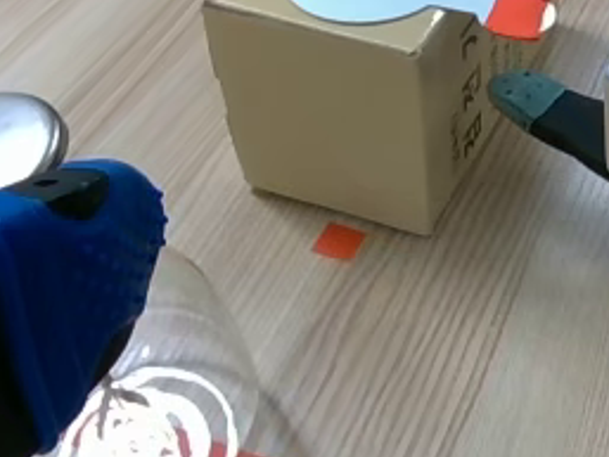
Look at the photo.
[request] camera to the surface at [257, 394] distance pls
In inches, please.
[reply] 13.5
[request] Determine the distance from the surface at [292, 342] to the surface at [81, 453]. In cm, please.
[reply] 11.1
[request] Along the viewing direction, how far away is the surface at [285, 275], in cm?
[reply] 41.6
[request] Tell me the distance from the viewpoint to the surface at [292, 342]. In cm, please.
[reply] 39.2
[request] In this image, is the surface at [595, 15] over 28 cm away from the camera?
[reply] yes
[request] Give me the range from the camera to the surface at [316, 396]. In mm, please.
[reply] 372
